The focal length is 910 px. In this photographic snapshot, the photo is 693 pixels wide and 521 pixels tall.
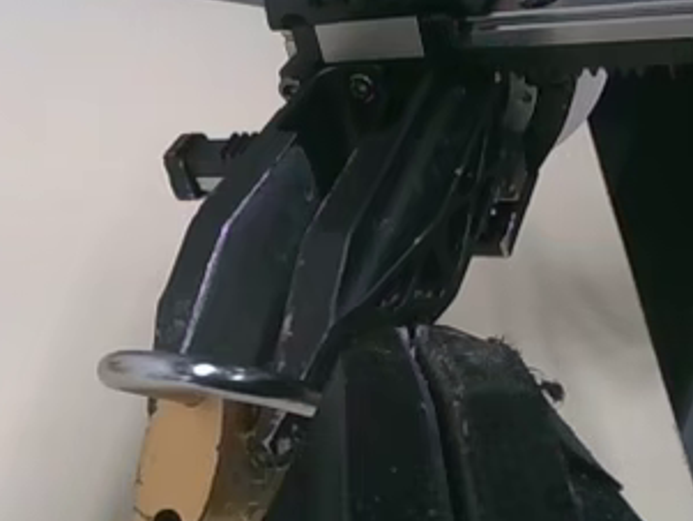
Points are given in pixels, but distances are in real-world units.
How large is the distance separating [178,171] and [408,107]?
0.058m

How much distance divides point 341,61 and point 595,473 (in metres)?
0.101

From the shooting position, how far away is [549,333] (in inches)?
13.87

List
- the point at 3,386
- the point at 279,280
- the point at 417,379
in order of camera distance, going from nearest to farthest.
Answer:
the point at 417,379 → the point at 279,280 → the point at 3,386

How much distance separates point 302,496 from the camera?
0.235ft

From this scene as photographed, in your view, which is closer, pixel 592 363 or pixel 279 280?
pixel 279 280

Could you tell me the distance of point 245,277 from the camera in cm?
11.8

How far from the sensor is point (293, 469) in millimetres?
76

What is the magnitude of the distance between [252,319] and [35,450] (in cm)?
17.7

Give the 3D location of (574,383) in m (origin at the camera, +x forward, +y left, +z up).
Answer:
(0.330, -0.082, -0.045)

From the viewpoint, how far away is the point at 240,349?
11.1cm

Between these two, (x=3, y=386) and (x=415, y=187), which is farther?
(x=3, y=386)

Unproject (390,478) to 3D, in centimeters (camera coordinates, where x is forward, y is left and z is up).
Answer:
(6.8, -0.3, -1.6)

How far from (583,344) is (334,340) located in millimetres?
257

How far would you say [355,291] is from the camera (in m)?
0.117

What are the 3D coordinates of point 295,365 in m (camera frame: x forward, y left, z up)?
(0.107, 0.006, -0.012)

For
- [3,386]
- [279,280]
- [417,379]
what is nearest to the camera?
[417,379]

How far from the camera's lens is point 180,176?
7.37 inches

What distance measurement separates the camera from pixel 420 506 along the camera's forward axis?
0.066 meters

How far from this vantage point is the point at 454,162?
145 millimetres

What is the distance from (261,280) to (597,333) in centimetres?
26.0

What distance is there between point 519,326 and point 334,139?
0.215 meters

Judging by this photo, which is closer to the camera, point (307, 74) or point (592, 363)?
point (307, 74)
